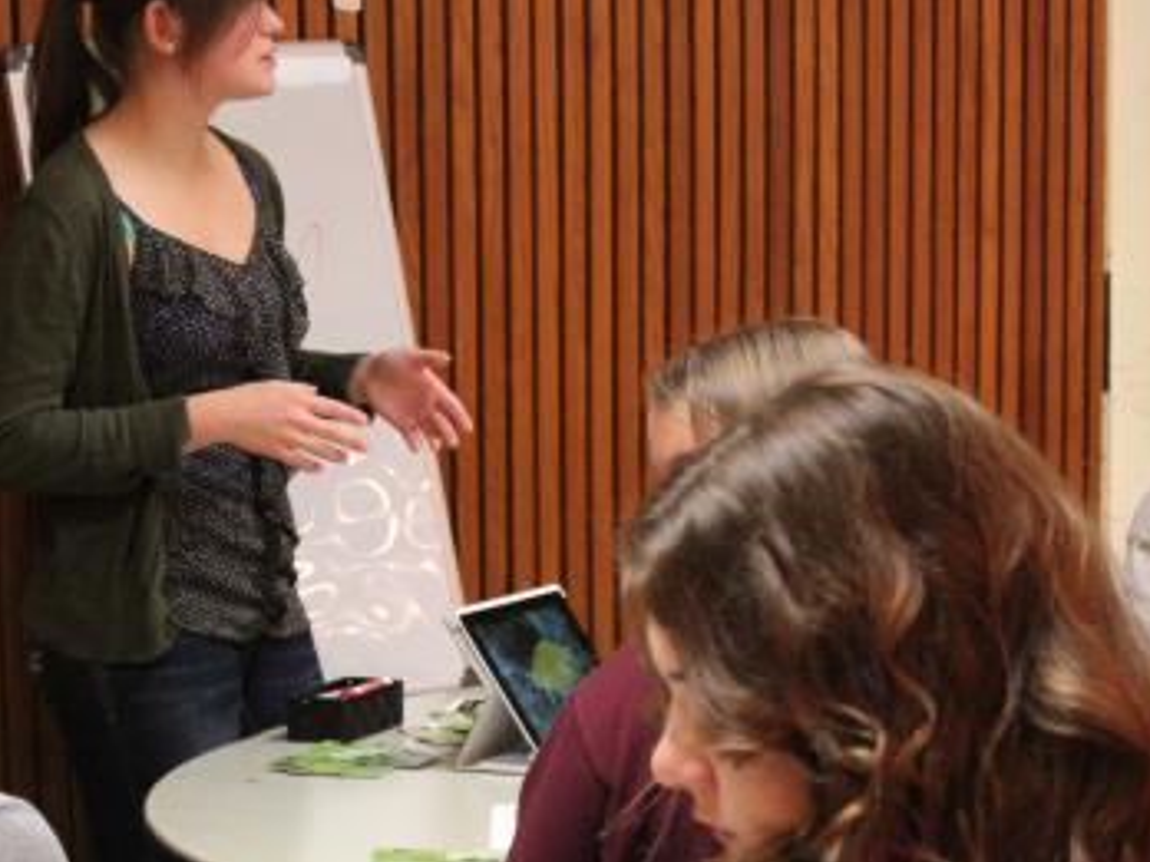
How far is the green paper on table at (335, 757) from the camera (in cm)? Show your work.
Opposite edges: (273, 762), (397, 765)
Actual size ~ 18.3 cm
Apparent size = sqrt((397 - 273)**2 + (765 - 762)**2) = 124 px
Focal length ~ 2840 px
Distance = focal length * actual size / apparent size = 2840 * 18.3 / 124 = 419.1 cm
